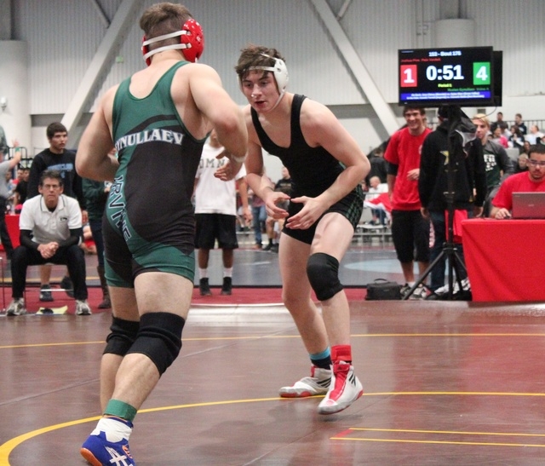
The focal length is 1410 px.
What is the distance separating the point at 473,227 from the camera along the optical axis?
10944 millimetres

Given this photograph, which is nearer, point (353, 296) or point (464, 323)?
point (464, 323)

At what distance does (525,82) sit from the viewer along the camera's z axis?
33457 mm

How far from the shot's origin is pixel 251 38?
35.9 metres

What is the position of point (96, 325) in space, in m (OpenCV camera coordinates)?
(-1.27, 0.67, 10.16)

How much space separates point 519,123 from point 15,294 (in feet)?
67.4

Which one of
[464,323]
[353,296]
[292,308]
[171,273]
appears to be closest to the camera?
[171,273]

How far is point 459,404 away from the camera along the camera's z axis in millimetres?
5873

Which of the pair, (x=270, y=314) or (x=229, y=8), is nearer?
(x=270, y=314)

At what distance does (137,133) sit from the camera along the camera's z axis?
460 centimetres

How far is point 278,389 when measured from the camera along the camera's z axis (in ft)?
21.4

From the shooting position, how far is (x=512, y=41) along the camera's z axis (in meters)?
33.3

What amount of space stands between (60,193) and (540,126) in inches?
890

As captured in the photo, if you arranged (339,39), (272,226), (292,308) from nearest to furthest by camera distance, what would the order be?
(292,308), (272,226), (339,39)

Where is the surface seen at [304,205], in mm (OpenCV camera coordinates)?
(136, -116, 6029)

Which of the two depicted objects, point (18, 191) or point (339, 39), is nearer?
point (18, 191)

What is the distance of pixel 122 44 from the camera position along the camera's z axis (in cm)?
3649

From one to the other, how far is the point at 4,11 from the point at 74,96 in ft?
10.0

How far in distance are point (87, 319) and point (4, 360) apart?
2717mm

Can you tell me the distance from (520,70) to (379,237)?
395 inches

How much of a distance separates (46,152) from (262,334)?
4029 millimetres

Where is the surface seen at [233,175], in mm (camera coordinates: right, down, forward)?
(-147, -216, 5341)

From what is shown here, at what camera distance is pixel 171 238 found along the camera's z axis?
450cm
